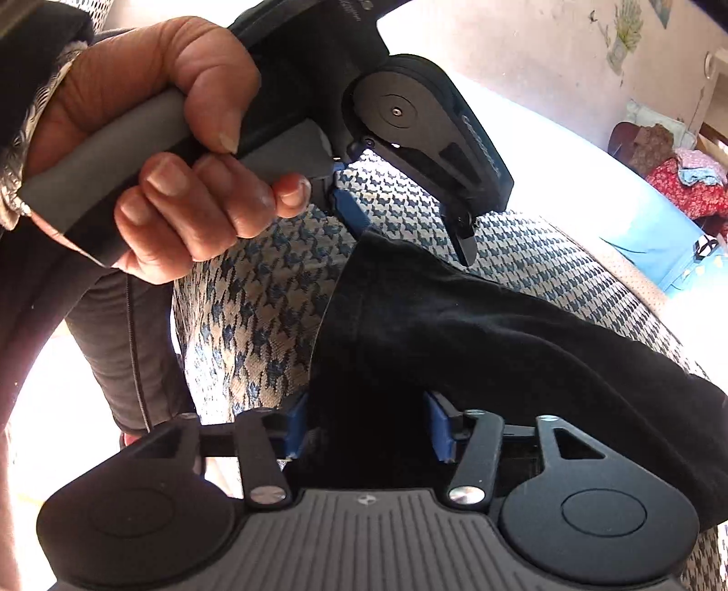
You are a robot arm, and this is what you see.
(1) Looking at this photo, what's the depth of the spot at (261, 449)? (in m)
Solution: It's 0.072 meters away.
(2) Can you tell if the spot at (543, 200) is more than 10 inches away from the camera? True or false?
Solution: True
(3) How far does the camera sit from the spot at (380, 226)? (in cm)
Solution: Depth: 30.3 centimeters.
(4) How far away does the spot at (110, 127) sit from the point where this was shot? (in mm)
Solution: The camera is 78 millimeters from the spot at (110, 127).
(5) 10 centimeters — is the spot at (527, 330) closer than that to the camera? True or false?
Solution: False
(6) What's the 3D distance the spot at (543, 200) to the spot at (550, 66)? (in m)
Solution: About 0.845 meters.
